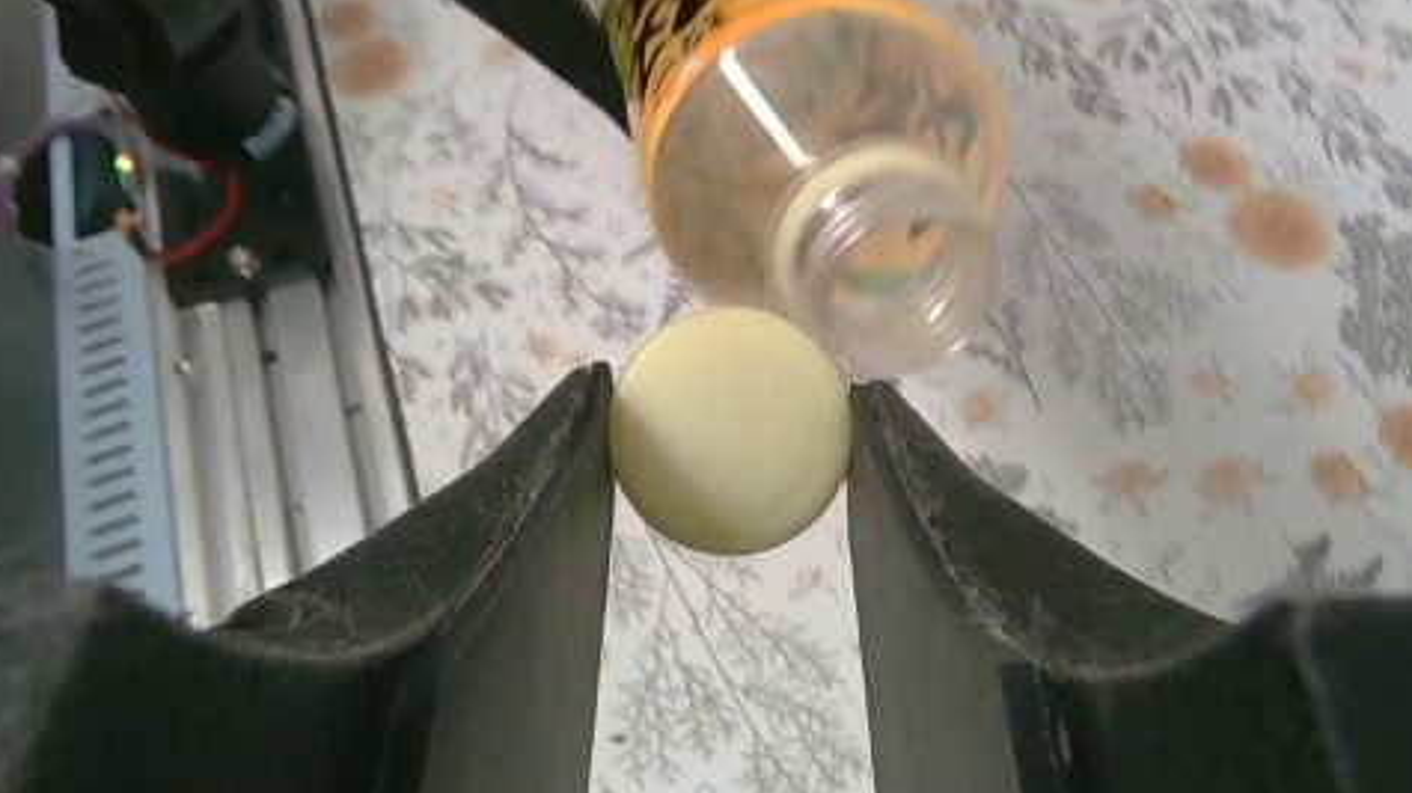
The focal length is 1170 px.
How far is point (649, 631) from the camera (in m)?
0.421
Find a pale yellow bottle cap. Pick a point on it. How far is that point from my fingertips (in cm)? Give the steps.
Where the fingertips would meet: at (732, 401), depth ~ 14.9 cm
Pale yellow bottle cap: at (729, 429), depth ~ 13.9 cm
Forward = object depth - fingertip depth = 13.9 - 14.9 = -1.0 cm
Right of the fingertips ~ 0.0 cm
Down from the fingertips ~ 0.2 cm
Total distance = sqrt(forward**2 + right**2 + down**2) = sqrt((-1.0)**2 + 0.0**2 + 0.2**2) = 1.0 cm
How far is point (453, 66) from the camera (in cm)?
58.7
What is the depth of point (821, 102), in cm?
17.7
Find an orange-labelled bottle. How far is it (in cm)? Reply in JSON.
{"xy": [786, 108], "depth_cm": 17.7}
